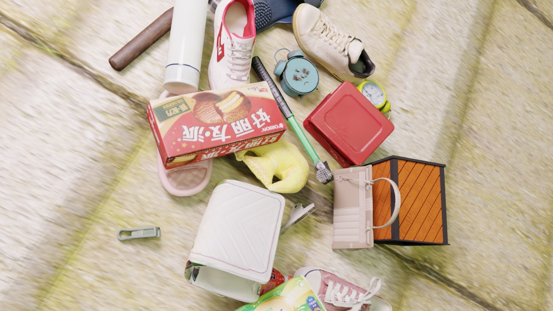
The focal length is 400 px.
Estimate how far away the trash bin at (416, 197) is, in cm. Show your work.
Opposite edges: (406, 157), (406, 245)
Real size across the view ≈ 19.4 cm
Size in the image = 245 - 157 = 88 px
Distance from the camera = focal length × real size / size in the image = 400 × 19.4 / 88 = 88.2 cm
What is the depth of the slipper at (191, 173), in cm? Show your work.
Opposite edges: (173, 93), (173, 195)
Real size across the view ≈ 19.7 cm
Size in the image = 195 - 93 = 102 px
Distance from the camera = focal length × real size / size in the image = 400 × 19.7 / 102 = 77.3 cm
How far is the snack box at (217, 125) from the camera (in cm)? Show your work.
Opposite edges: (154, 136), (277, 106)
Real size across the view ≈ 23.8 cm
Size in the image = √((277 - 154)² + (136 - 106)²) = 127 px
Distance from the camera = focal length × real size / size in the image = 400 × 23.8 / 127 = 75.0 cm
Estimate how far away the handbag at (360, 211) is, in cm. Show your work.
Opposite edges: (367, 165), (367, 248)
Real size across the view ≈ 17.0 cm
Size in the image = 248 - 165 = 83 px
Distance from the camera = focal length × real size / size in the image = 400 × 17.0 / 83 = 81.9 cm
